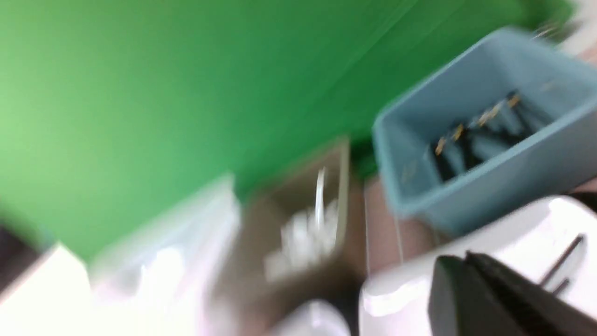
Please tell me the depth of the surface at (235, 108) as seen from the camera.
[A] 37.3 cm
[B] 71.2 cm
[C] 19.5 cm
[B]
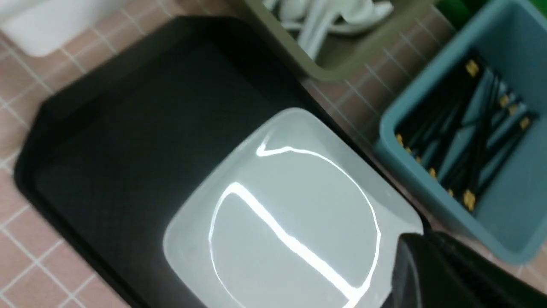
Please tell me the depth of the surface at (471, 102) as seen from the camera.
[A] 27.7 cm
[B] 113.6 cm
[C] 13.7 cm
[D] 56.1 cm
[D]
